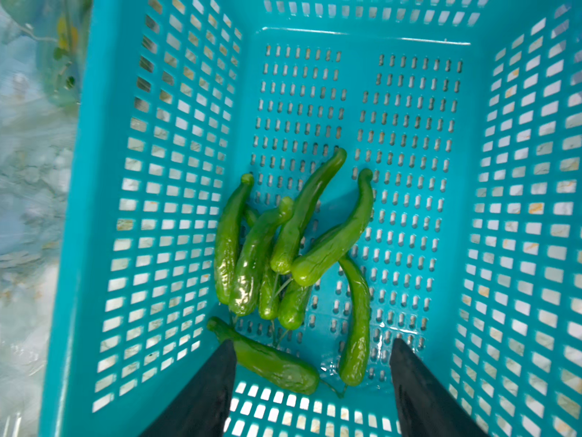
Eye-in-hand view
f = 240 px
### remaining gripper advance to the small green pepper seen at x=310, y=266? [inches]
About 2.8 inches.

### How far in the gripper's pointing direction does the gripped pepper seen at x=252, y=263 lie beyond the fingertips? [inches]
3.1 inches along the approach axis.

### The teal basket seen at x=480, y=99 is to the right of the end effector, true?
yes

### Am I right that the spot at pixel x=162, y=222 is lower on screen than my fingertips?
No.

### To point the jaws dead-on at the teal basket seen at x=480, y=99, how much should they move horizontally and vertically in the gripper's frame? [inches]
Go 5.4 inches right and 3.1 inches up.

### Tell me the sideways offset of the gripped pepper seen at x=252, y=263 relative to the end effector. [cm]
3.8 centimeters left, roughly.

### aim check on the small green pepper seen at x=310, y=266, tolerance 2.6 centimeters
yes

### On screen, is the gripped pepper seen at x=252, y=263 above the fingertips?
Yes.

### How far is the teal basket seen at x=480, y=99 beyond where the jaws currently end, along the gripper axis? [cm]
Around 14.9 centimeters to go.

